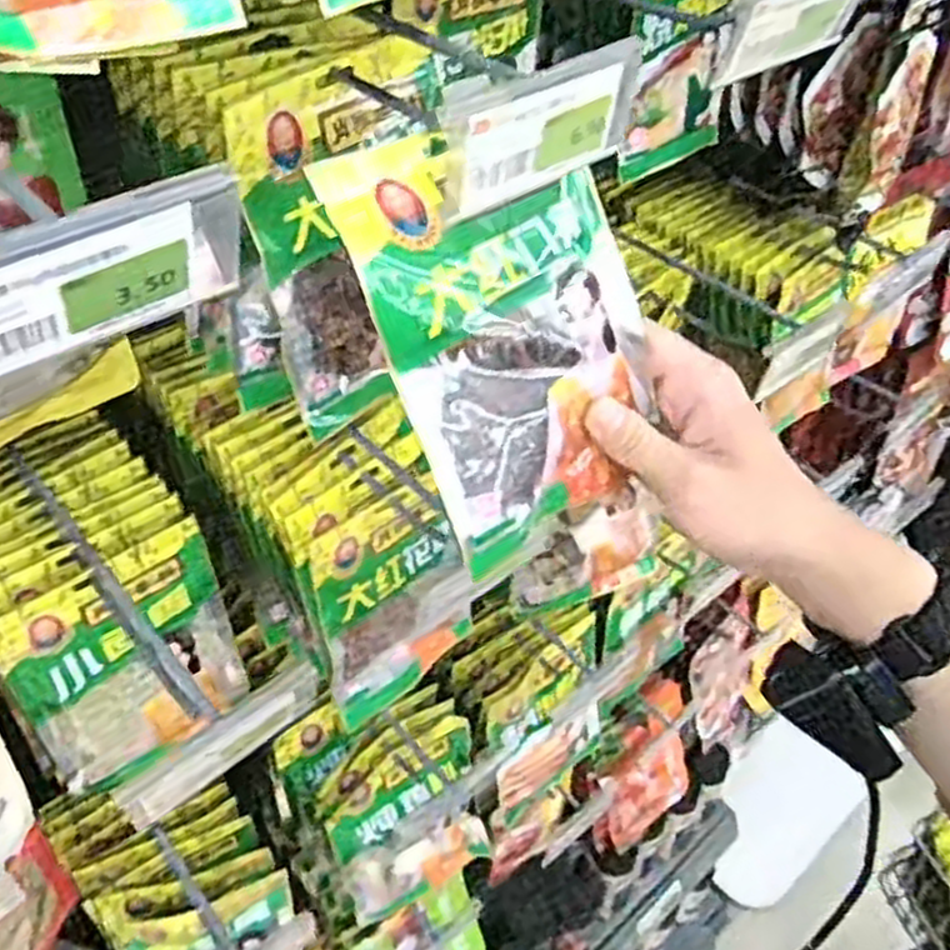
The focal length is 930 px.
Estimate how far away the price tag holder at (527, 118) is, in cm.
35.7
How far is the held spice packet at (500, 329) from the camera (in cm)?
40.1
